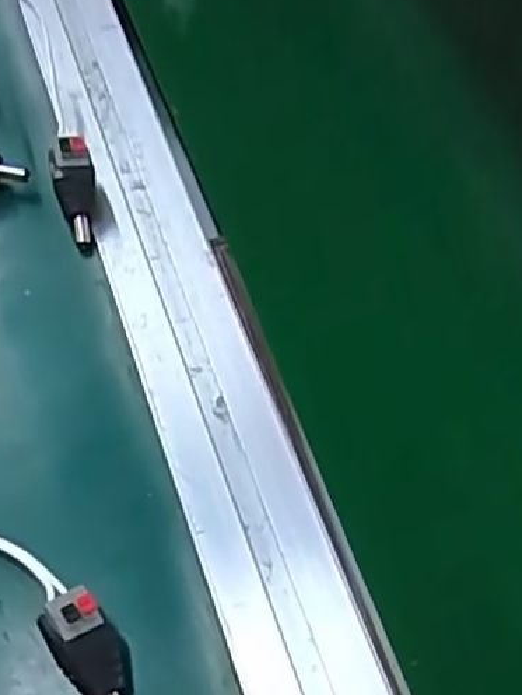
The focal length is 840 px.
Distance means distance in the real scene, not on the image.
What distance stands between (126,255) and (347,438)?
0.56m

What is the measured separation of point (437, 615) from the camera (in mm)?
890

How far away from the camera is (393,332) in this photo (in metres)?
0.79

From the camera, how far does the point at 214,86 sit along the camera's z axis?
21.73 inches

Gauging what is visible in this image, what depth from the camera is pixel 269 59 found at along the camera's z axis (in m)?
0.55

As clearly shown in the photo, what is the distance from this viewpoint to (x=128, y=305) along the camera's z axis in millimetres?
297

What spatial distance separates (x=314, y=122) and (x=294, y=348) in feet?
0.76

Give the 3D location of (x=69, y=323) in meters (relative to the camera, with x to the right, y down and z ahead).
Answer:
(-0.066, -0.008, 0.293)

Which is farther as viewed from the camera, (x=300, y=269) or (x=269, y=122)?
(x=300, y=269)

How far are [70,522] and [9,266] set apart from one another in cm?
10.6

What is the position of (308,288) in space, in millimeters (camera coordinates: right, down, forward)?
(42, -51, 737)

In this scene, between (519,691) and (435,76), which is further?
(519,691)

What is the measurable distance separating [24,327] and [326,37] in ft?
1.14

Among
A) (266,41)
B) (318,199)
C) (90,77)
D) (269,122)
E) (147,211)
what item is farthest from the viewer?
(318,199)

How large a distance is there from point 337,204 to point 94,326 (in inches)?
16.86

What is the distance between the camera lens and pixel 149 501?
10.13 inches

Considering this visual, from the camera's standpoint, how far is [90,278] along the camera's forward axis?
30.6cm

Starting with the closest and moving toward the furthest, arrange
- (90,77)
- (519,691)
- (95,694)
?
(95,694) < (90,77) < (519,691)

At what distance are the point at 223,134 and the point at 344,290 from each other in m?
0.21

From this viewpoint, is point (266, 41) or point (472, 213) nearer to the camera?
point (266, 41)

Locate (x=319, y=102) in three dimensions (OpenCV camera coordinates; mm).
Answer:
(42, -174, 607)

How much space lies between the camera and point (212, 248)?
12.45 inches

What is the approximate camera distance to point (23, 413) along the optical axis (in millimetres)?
276
